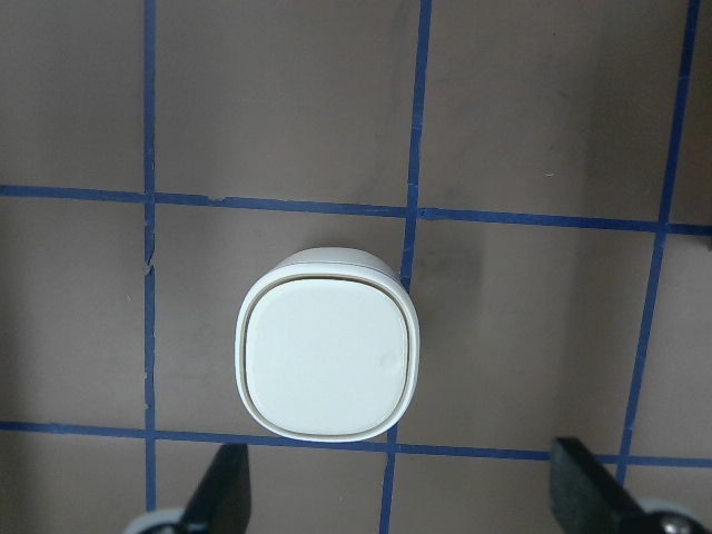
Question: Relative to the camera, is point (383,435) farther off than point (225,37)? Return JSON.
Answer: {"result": true}

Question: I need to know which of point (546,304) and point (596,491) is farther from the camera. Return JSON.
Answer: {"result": "point (546,304)"}

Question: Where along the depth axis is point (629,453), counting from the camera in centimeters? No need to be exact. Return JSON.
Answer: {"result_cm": 52}

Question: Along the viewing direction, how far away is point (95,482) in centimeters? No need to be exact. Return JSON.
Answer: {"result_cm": 53}

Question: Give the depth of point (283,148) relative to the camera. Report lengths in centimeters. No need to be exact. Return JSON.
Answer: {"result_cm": 46}

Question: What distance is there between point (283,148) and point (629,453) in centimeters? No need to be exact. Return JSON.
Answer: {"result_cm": 46}

